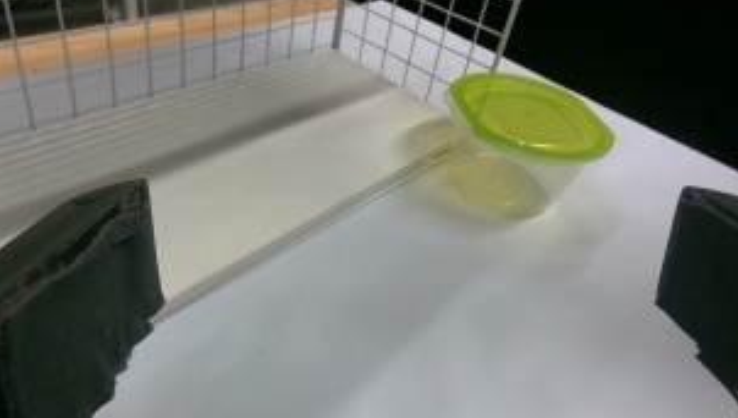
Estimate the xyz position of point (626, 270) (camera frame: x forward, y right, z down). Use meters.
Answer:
(0.335, 0.161, 0.038)

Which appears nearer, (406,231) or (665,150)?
(406,231)

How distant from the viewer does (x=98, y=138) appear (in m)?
0.31

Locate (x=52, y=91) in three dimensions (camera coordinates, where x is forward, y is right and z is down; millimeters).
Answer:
(352, -217, -80)

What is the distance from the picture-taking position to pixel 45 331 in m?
0.06

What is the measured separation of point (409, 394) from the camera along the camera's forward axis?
24.0 cm

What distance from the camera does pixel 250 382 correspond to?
228 mm

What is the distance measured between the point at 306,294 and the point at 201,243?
59 mm

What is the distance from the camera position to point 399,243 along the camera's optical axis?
31.2 centimetres

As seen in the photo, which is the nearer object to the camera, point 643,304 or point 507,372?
point 507,372

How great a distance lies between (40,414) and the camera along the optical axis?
0.210ft

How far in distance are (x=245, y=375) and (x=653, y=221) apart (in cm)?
30.2

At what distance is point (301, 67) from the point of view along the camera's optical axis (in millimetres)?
424

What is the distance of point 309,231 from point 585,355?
15.9cm

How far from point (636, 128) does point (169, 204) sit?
0.41 metres

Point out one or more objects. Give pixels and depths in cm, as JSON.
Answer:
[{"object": "green-lidded tub", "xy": [524, 143], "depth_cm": 31.1}]

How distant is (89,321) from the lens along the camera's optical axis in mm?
74

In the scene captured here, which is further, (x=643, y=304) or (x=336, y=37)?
(x=336, y=37)
